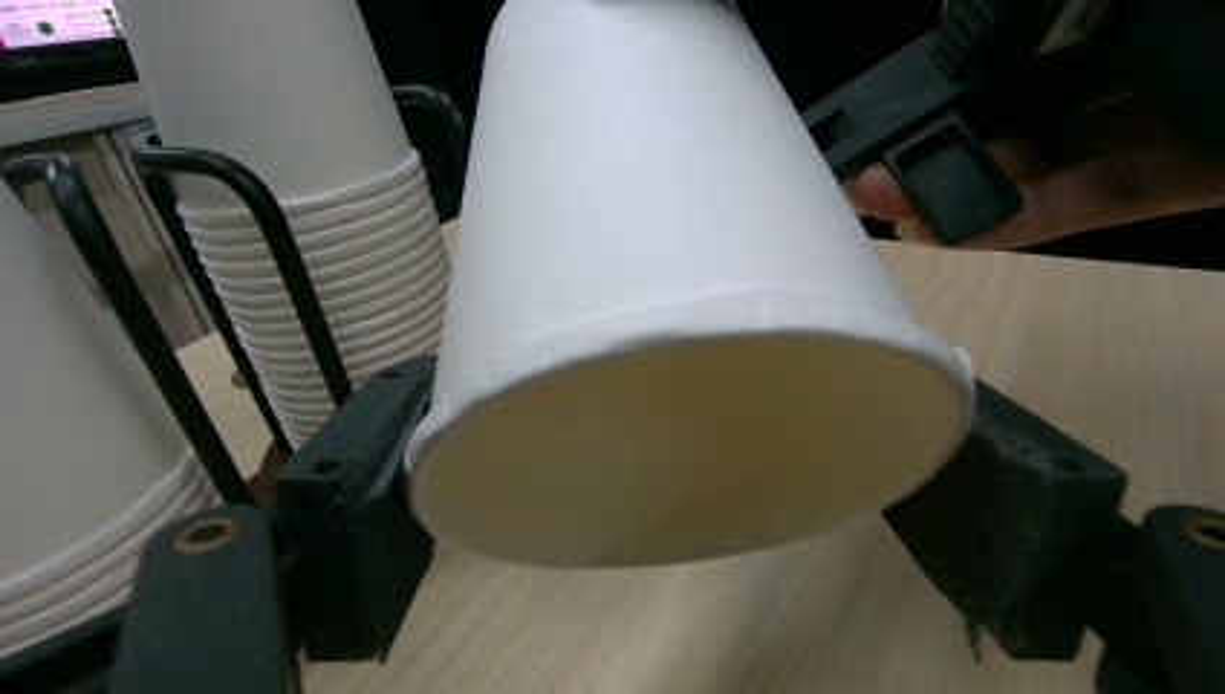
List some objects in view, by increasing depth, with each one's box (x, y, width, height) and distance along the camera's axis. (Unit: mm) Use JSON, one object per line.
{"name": "black wire cup holder", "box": [0, 153, 254, 353], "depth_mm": 131}
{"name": "black wire cup holder", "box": [130, 84, 341, 370], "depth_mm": 159}

